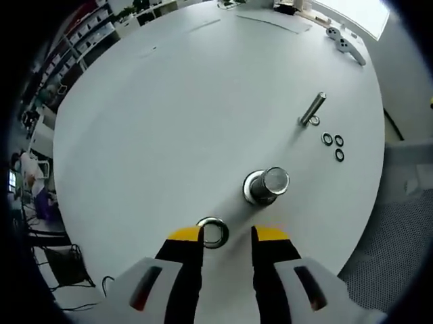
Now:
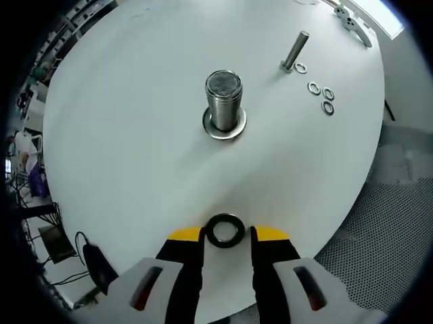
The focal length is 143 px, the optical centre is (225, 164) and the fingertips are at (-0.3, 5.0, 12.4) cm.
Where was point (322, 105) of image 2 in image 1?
[334, 153]
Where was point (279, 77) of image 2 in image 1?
[297, 134]
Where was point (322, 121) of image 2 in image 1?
[334, 168]
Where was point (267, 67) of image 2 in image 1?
[285, 125]
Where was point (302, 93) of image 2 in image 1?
[317, 145]
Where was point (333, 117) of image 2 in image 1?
[343, 162]
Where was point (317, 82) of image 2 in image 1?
[328, 130]
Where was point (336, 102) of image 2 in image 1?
[345, 146]
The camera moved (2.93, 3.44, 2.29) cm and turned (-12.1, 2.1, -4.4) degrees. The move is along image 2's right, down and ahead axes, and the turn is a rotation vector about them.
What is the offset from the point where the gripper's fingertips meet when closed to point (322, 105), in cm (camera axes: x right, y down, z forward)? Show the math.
In image 1: (334, 153)
Lens distortion: too large to triangulate
Estimated depth ~ 13.0 cm
Right of the camera ~ 11.4 cm
Down from the camera ~ -6.9 cm
From the fingertips = (right, down, depth) - fingertips = (11.4, -6.9, 13.0) - (-0.3, 5.0, 12.4) = (11.7, -11.9, 0.6) cm
Would closing now pinch that exact spot? no
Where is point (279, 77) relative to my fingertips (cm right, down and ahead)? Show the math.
In image 1: (297, 134)
Lens distortion: too large to triangulate
Estimated depth ~ 13.3 cm
Right of the camera ~ 6.1 cm
Down from the camera ~ -9.9 cm
From the fingertips = (right, down, depth) - fingertips = (6.1, -9.9, 13.3) - (-0.3, 5.0, 12.4) = (6.4, -14.9, 0.9) cm
Would closing now pinch that exact spot? no
